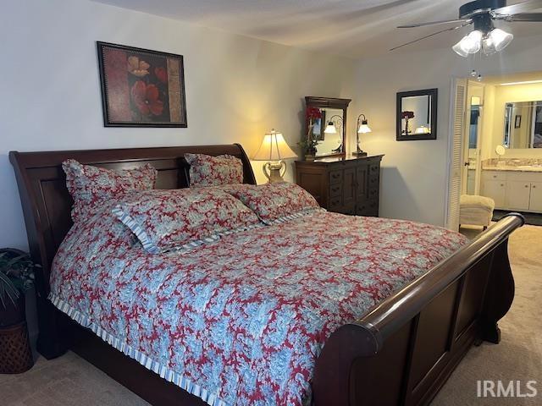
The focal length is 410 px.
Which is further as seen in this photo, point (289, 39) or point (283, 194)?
point (289, 39)

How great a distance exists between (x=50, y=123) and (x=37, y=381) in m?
1.63

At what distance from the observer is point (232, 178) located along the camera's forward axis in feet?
11.6

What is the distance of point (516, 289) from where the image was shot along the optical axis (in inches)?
140

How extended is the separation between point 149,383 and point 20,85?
6.54ft

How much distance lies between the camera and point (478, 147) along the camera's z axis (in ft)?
21.8

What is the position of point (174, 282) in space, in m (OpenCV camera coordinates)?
(-0.44, 0.36, 1.87)

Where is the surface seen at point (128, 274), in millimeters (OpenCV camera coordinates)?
(-716, 359, 2066)

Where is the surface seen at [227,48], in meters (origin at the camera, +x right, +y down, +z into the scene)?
(-0.40, -1.43, 3.81)

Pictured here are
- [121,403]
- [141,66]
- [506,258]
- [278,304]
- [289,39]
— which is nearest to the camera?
[278,304]

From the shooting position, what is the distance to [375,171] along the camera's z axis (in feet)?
17.5

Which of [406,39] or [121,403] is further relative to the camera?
[406,39]

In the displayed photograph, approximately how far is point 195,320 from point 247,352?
31cm

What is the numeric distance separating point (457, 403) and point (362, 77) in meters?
4.45

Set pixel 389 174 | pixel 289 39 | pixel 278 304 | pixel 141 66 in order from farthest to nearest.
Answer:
pixel 389 174 > pixel 289 39 > pixel 141 66 > pixel 278 304

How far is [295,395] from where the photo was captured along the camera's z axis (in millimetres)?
1324

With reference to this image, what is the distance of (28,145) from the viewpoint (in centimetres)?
267

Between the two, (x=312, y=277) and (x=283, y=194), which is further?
(x=283, y=194)

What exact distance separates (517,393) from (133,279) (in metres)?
2.08

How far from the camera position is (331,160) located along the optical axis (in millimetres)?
4730

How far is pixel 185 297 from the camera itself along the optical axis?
5.84 ft

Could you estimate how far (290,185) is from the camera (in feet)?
11.2

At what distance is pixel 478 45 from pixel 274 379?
2443 millimetres
